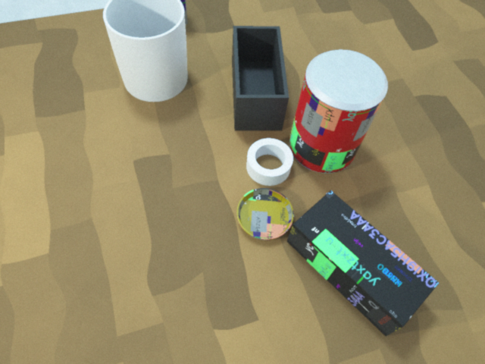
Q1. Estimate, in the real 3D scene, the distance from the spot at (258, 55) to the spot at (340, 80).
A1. 6.9 in

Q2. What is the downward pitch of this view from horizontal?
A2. 59 deg

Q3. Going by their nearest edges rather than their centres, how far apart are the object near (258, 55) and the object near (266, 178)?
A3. 1.0 in

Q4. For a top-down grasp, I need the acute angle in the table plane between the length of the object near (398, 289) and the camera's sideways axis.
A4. 47 deg

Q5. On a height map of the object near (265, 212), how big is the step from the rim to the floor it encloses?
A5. 0.3 in

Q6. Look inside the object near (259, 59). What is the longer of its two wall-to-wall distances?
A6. 4.0 in

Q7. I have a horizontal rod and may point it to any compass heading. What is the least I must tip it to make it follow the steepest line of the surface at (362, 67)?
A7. 0 deg

